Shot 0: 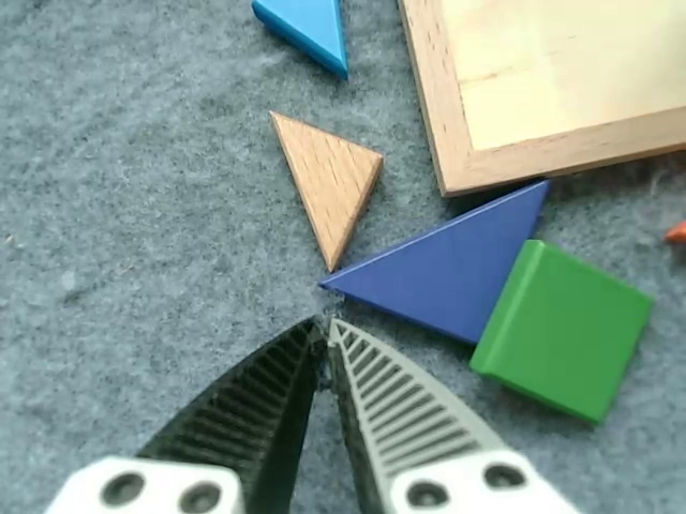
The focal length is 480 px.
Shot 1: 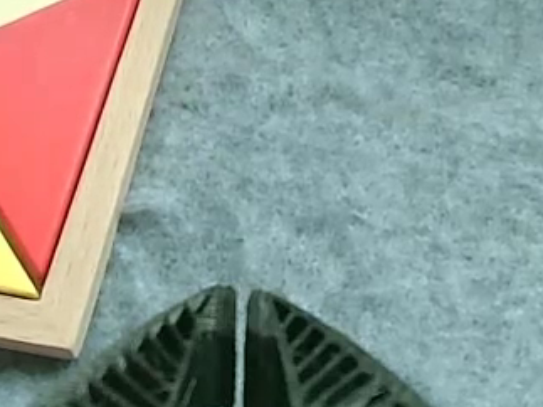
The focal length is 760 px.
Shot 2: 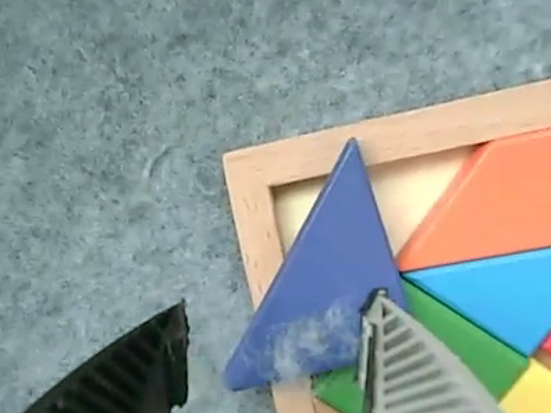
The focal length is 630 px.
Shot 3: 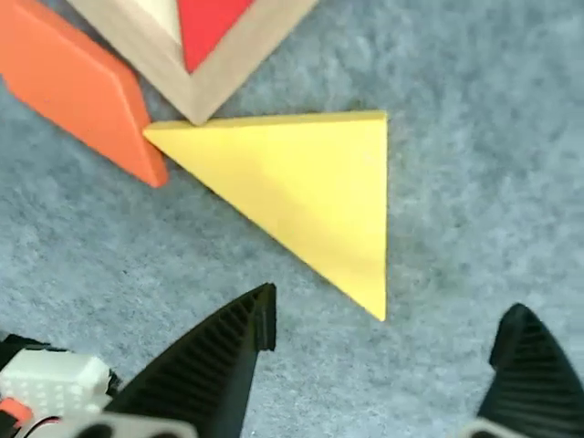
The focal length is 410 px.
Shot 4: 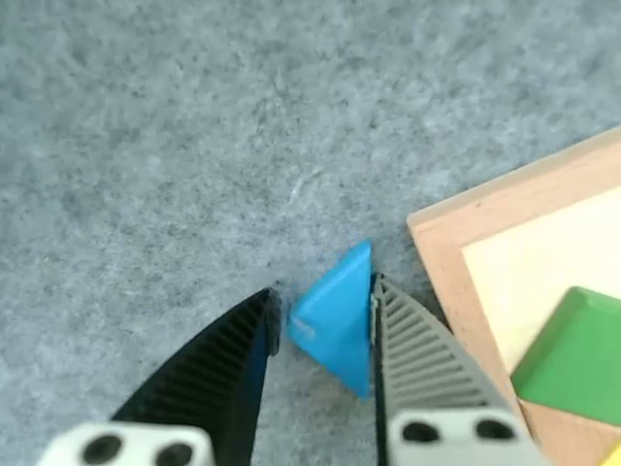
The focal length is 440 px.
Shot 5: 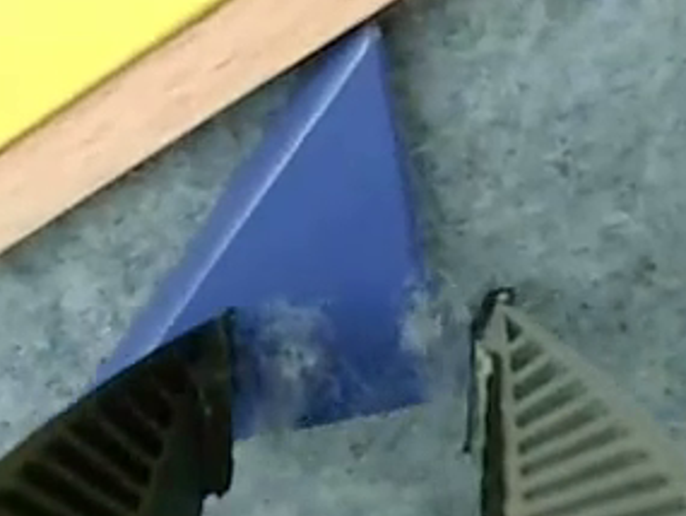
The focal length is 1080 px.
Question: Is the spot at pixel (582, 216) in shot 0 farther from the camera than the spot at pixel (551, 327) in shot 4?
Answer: yep

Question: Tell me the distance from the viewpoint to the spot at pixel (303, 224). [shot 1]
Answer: 19.1 cm

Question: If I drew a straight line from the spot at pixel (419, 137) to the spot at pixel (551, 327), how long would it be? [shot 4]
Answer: 6.0 cm

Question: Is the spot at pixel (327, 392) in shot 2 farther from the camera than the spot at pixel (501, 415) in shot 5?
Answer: yep

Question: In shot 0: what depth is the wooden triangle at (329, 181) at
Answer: 13.2 cm

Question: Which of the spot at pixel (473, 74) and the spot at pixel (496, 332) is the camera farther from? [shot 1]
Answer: the spot at pixel (473, 74)

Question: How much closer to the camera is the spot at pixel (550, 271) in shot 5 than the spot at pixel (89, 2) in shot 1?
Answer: 7.4 cm

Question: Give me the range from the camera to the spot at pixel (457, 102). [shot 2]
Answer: 13.9 cm

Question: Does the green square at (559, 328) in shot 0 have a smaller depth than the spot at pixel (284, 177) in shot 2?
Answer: yep

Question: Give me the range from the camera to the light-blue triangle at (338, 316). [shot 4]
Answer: 11.0 cm

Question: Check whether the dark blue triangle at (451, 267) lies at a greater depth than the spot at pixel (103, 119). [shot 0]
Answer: nope

